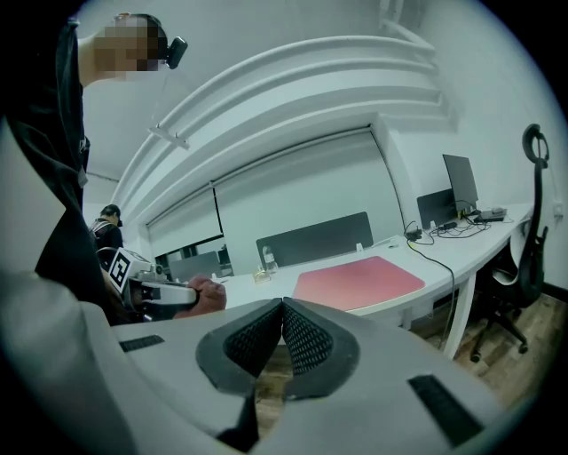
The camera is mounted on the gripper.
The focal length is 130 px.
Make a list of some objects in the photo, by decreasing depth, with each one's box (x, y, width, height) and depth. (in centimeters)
- white roller blind: [148, 191, 73, 66]; 150.5 cm
- dark gray desk divider: [170, 251, 52, 31]; 111.3 cm
- white roller blind: [217, 132, 186, 143]; 107.9 cm
- clear plastic bottle: [263, 245, 15, 29]; 89.7 cm
- dark gray desk divider: [256, 212, 118, 55]; 85.3 cm
- pink desk mat: [293, 256, 131, 54]; 42.3 cm

